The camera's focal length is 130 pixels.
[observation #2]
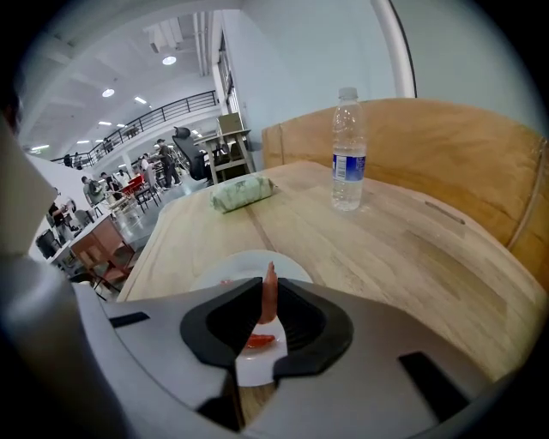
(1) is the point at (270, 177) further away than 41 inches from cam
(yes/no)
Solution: no
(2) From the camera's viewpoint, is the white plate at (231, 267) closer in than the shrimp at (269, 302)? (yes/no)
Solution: no
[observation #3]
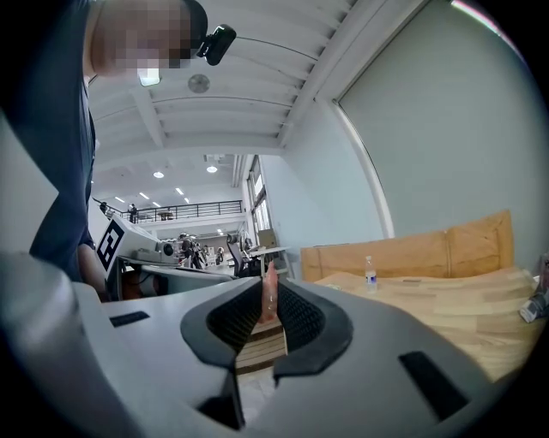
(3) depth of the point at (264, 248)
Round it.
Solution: 110 inches
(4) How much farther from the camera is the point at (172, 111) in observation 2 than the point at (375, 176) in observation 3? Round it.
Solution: 104 inches
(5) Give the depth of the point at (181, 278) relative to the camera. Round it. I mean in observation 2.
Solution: 7 inches
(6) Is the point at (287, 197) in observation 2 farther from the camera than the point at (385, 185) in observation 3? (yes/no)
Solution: no
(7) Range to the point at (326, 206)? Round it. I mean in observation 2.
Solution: 11 inches
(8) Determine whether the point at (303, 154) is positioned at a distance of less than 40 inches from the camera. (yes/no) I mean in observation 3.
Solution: no
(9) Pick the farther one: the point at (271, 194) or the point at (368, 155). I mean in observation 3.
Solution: the point at (271, 194)
